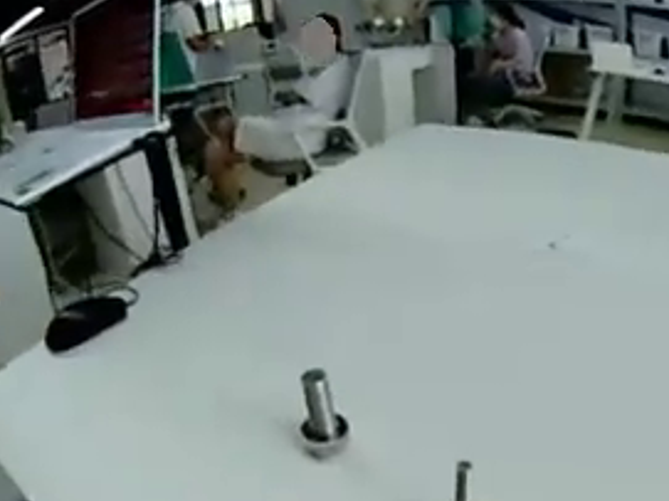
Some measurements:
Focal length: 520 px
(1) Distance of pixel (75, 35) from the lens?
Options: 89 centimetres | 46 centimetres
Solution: 89 centimetres
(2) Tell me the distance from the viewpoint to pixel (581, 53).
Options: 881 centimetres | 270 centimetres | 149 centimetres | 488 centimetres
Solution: 488 centimetres
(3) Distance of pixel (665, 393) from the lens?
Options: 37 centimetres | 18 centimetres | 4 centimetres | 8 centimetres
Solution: 37 centimetres
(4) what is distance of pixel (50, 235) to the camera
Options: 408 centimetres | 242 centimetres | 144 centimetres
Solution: 242 centimetres
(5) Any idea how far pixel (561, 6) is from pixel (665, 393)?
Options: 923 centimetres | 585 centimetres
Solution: 585 centimetres
